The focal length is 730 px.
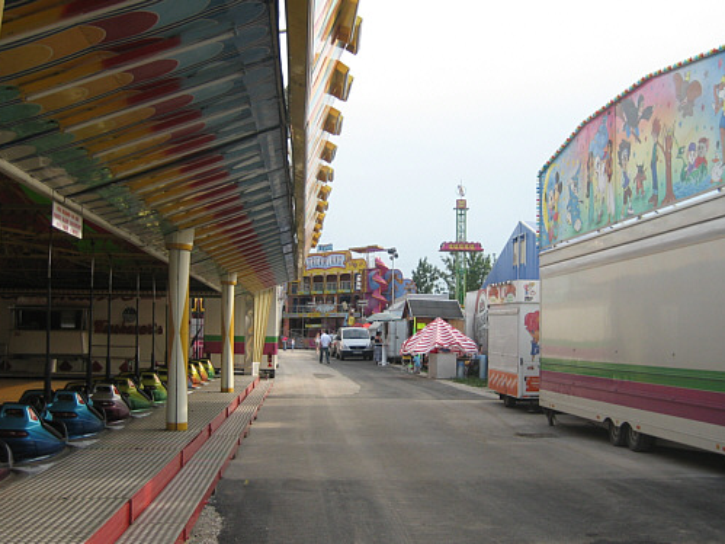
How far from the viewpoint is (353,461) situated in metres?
10.2

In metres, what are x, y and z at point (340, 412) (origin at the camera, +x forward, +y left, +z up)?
(16.88, 0.51, -3.25)

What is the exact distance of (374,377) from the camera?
3108 cm

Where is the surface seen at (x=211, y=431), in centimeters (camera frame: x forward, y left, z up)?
(1193, 247, -261)

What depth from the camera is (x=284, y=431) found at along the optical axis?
13.4 metres

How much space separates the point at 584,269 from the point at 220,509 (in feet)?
27.0

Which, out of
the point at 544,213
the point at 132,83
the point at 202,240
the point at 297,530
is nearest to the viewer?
the point at 132,83

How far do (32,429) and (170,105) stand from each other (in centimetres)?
450

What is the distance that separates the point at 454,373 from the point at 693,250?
22013mm

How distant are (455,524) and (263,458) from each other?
4.29 metres

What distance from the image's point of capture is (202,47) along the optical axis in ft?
16.4

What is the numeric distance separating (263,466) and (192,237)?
3.82 meters

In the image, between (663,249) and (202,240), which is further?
(202,240)

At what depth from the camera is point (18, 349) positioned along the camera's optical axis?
2317 cm

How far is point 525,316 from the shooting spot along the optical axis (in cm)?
1749

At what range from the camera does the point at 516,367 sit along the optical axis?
58.1 ft

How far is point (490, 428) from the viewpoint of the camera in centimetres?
1439

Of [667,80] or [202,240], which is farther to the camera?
[202,240]

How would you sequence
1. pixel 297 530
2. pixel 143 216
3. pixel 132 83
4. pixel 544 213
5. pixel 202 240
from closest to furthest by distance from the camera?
pixel 132 83
pixel 297 530
pixel 143 216
pixel 202 240
pixel 544 213

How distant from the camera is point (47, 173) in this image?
22.5 feet

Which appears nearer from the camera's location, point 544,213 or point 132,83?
point 132,83

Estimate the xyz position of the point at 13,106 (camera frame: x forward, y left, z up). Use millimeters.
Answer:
(5166, 2467, 1167)

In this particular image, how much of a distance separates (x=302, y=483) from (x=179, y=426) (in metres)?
3.22
